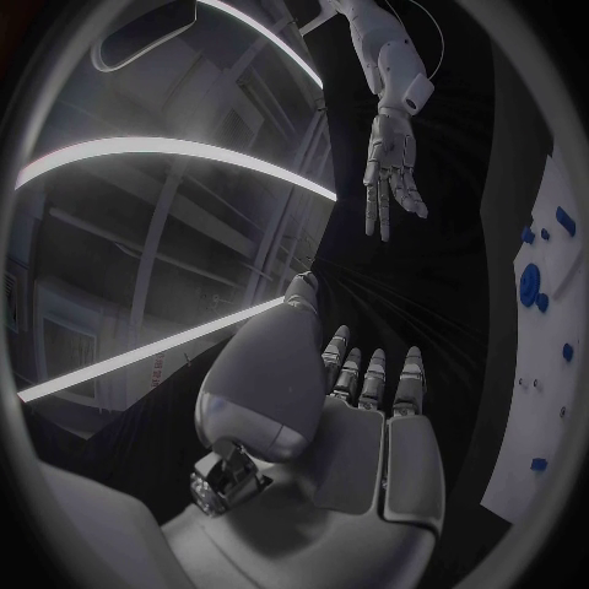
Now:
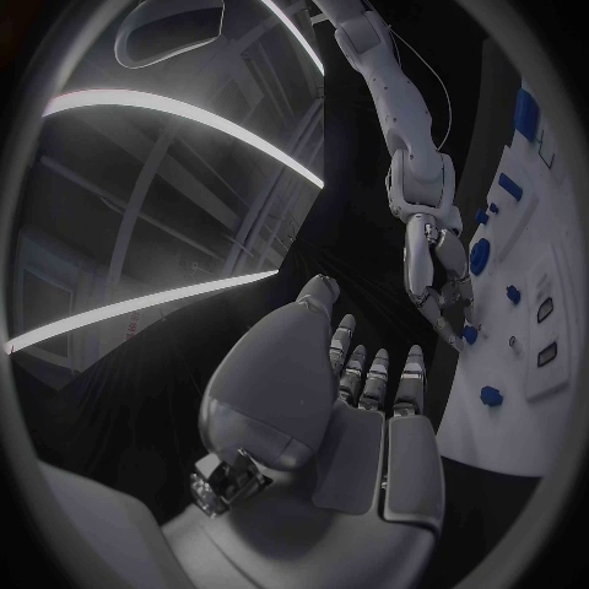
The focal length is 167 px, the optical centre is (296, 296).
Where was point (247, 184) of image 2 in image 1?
[259, 210]
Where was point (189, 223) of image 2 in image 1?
[206, 258]
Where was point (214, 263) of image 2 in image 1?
[234, 292]
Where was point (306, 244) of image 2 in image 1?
[326, 263]
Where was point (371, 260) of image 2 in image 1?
[395, 270]
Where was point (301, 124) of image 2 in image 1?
[304, 139]
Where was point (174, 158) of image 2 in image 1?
[184, 196]
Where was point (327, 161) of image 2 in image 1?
[336, 172]
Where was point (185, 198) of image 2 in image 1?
[200, 233]
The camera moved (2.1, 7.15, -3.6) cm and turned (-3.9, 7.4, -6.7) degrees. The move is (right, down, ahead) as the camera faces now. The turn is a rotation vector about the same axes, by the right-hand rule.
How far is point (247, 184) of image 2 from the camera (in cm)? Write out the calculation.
In image 1: (259, 210)
Lens distortion: too large to triangulate
Estimated depth ≈ 231.9 cm
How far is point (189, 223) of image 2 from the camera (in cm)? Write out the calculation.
In image 1: (206, 258)
Lens distortion: too large to triangulate
Estimated depth ≈ 192.5 cm
